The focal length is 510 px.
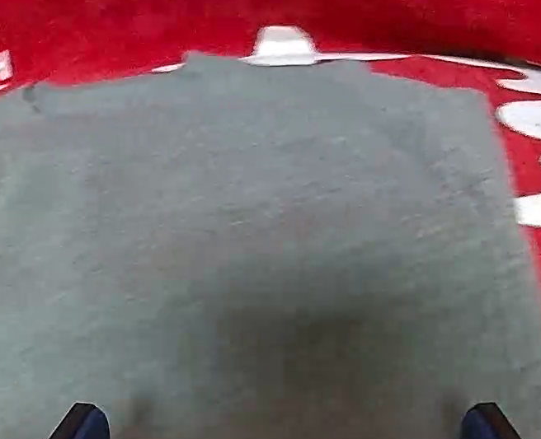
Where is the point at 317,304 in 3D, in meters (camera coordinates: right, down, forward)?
(0.016, 0.028, 0.168)

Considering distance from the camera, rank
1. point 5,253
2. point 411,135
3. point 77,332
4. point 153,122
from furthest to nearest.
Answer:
point 153,122
point 411,135
point 5,253
point 77,332

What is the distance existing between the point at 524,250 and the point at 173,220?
139 millimetres

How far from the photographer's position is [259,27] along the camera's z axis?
35.4 cm

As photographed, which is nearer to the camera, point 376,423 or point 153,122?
point 376,423

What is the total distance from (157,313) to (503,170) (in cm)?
15.8

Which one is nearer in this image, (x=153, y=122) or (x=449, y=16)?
(x=153, y=122)

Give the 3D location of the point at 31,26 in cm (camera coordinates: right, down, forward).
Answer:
(-19.4, -16.2, 36.2)

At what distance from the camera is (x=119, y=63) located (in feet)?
1.228

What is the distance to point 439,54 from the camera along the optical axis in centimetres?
35.2

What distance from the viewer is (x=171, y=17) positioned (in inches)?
13.69

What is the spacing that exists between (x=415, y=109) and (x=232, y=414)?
185 millimetres

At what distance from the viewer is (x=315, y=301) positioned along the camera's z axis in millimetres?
169

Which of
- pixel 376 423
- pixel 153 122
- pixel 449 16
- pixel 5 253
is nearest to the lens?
pixel 376 423

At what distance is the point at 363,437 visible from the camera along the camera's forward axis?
13.1 centimetres

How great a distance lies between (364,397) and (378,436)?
13 millimetres

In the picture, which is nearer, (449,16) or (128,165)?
(128,165)

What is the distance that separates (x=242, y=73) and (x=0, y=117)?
6.67 inches

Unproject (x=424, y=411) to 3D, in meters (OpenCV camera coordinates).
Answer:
(0.044, 0.054, 0.133)

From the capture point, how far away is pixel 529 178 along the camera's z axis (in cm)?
22.6

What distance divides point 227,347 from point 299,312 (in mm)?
27

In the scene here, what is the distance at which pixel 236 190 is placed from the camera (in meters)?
0.217

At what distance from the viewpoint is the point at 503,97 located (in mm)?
297
